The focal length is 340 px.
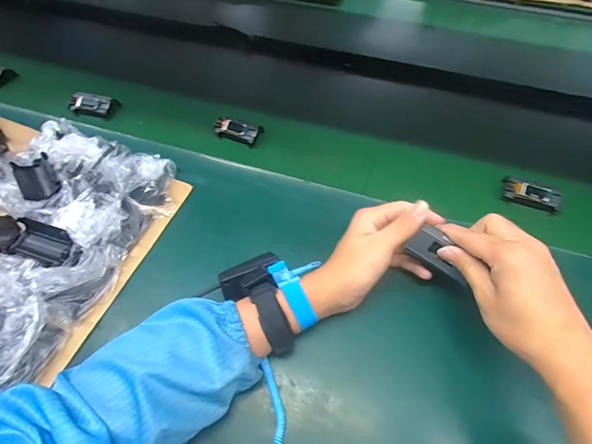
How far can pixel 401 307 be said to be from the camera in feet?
1.326

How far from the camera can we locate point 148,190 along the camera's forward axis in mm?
457

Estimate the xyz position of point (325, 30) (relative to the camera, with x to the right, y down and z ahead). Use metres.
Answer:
(0.079, -0.511, 0.910)

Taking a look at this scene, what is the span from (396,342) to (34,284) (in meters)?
0.422

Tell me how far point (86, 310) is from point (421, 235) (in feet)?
1.262

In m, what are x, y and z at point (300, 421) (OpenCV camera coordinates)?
(0.004, 0.199, 0.340)

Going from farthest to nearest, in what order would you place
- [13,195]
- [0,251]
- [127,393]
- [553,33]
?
1. [553,33]
2. [13,195]
3. [0,251]
4. [127,393]

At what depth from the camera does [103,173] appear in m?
0.453

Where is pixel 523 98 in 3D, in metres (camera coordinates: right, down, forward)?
(0.610, -0.331, 0.912)

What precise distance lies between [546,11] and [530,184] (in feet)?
1.894

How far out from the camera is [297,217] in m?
0.467

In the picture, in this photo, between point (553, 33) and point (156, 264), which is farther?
point (553, 33)

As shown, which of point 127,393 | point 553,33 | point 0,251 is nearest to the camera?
point 127,393

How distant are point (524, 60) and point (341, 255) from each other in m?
0.839

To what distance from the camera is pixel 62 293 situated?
1.275 feet

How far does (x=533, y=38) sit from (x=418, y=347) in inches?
32.83

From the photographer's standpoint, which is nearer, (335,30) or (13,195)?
(13,195)

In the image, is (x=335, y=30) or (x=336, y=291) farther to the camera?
(x=335, y=30)

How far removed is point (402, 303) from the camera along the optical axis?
1.329 feet

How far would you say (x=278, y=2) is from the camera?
0.895 m

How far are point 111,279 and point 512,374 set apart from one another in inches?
18.47

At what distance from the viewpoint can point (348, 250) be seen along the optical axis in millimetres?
354

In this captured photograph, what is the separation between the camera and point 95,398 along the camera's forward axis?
0.284 m
